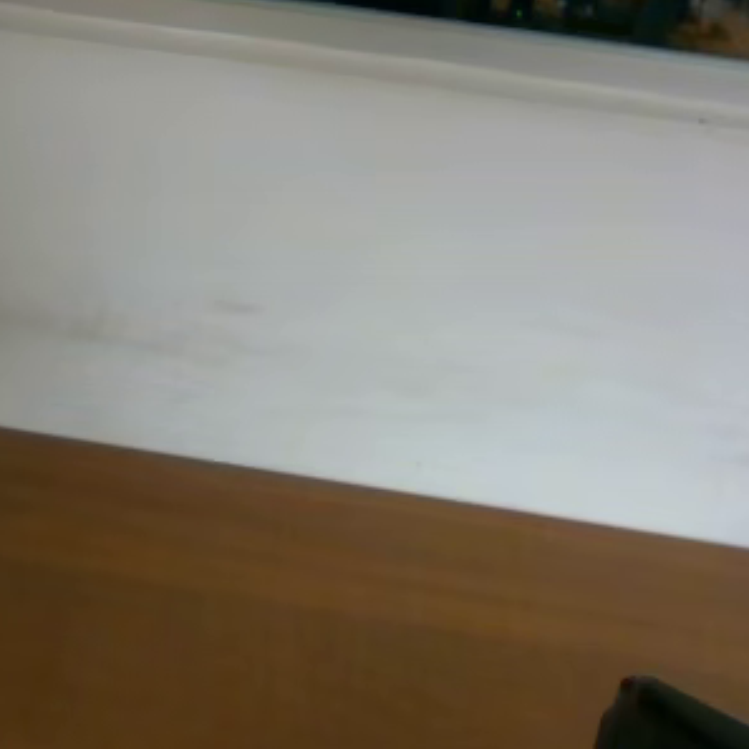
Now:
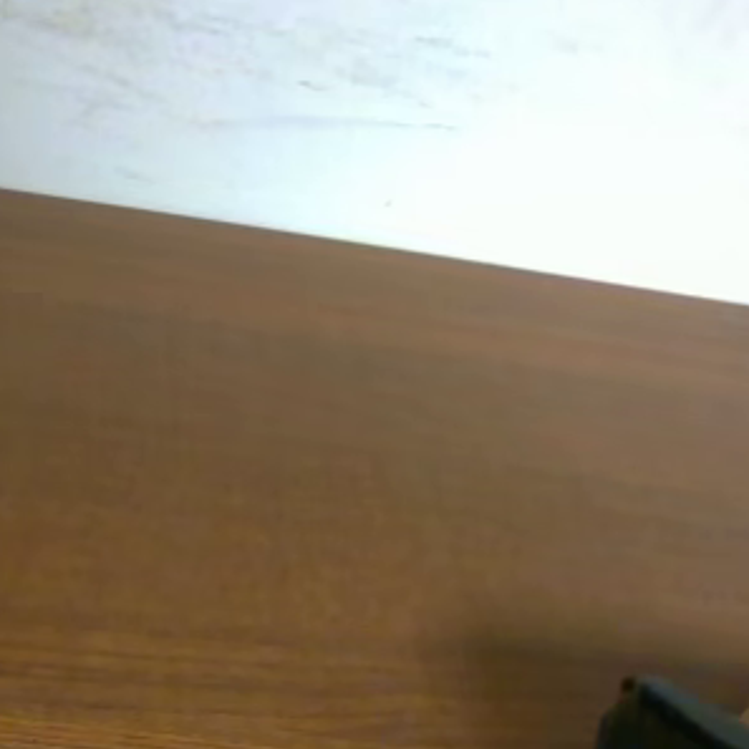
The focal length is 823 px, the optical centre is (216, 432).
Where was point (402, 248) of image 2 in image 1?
[431, 495]
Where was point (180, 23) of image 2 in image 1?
[250, 349]
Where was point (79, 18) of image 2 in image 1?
[172, 343]
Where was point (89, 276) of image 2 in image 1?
[176, 550]
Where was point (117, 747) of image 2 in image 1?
out of view
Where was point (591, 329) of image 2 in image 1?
[579, 588]
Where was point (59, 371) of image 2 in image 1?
[151, 662]
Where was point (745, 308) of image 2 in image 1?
[730, 551]
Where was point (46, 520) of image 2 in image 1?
out of view
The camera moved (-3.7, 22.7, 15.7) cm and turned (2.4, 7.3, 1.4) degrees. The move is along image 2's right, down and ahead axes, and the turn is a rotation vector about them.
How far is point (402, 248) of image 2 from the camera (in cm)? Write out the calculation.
Match in image 1: (431, 495)
Lens distortion: small
Corrected for the turn = (431, 495) rotated by (-2.4, -7.3, -1.4) degrees = (324, 524)
Shift in y = 524 - 248 = 276 px
Pixels from centre = 524 - 432 = 92 px
Depth = (focal length × move down - pixels from centre × move ahead) / shift = (823 × 22.7 - 92 × 15.7) / 276 = (18682.1 - 1444.4) / 276 = 17237.7 / 276 = 62.5 cm
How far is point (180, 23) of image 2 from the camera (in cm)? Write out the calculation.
Match in image 1: (250, 349)
Lens distortion: small
Corrected for the turn = (250, 349) rotated by (-2.4, -7.3, -1.4) degrees = (143, 384)
Shift in y = 384 - 23 = 361 px
Pixels from centre = 384 - 432 = -48 px
Depth = (focal length × move down - pixels from centre × move ahead) / shift = (823 × 22.7 - (-48) × 15.7) / 361 = (18682.1 - (-753.6)) / 361 = 19435.7 / 361 = 53.8 cm
